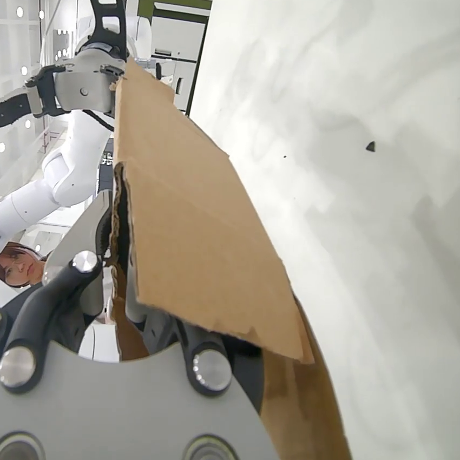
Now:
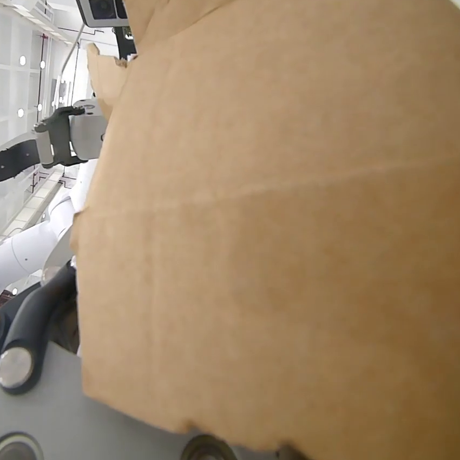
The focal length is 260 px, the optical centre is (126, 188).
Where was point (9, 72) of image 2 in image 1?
[7, 27]
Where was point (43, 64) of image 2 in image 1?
[41, 13]
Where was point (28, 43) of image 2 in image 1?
out of view
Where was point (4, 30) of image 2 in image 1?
out of view
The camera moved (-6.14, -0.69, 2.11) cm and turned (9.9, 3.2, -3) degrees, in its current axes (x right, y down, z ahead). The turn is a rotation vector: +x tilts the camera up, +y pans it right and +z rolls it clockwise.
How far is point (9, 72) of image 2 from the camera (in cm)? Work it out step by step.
Match in image 1: (7, 27)
Lens distortion: too large to triangulate
Depth by eye: about 604.5 cm
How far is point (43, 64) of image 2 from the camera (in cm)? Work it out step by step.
Match in image 1: (41, 13)
Lens distortion: too large to triangulate
Depth by eye: about 705.1 cm
